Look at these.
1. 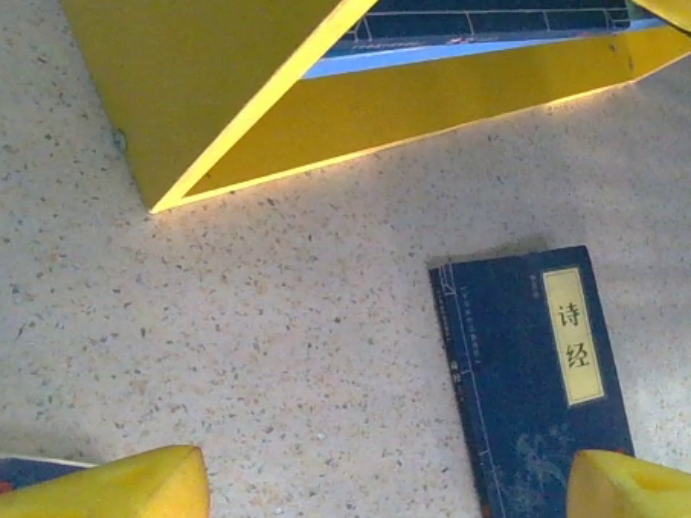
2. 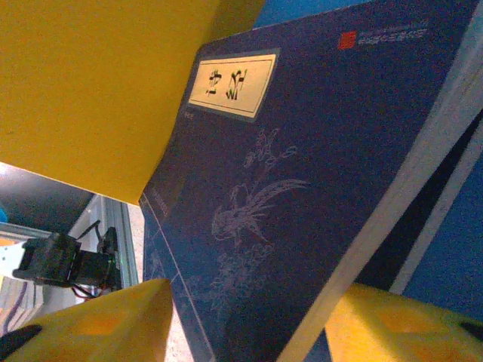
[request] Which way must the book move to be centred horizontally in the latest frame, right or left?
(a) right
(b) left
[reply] (b) left
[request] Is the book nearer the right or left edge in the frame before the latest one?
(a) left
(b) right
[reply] (b) right
